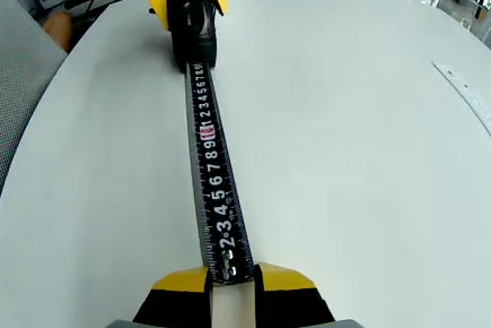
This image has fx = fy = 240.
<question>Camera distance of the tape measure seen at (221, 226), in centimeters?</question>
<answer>12.4 cm</answer>
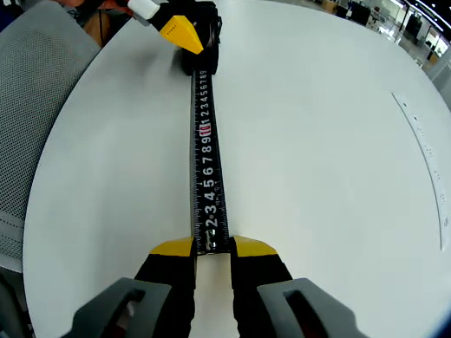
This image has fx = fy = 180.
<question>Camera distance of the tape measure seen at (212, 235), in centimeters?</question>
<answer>11.5 cm</answer>
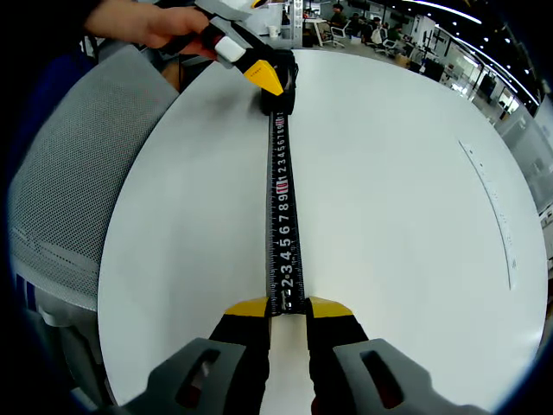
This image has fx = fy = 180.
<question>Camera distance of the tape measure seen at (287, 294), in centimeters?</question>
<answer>11.1 cm</answer>
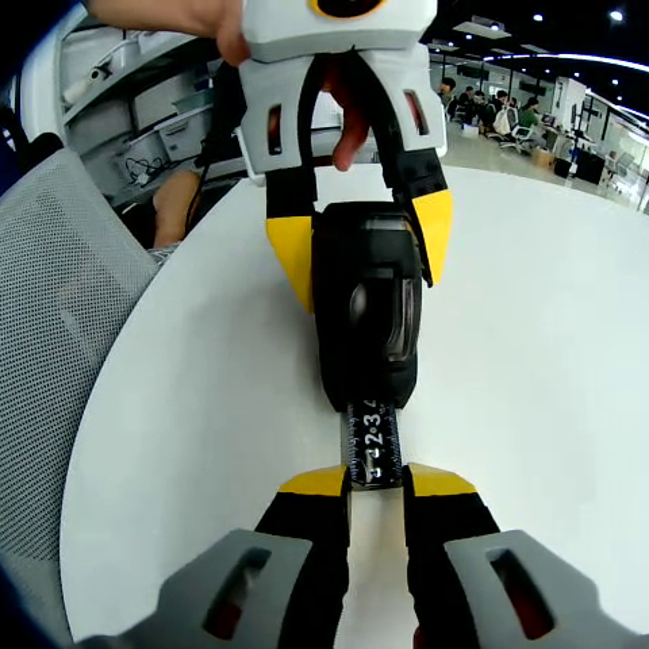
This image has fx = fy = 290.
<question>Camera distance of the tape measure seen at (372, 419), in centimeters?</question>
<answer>12.6 cm</answer>
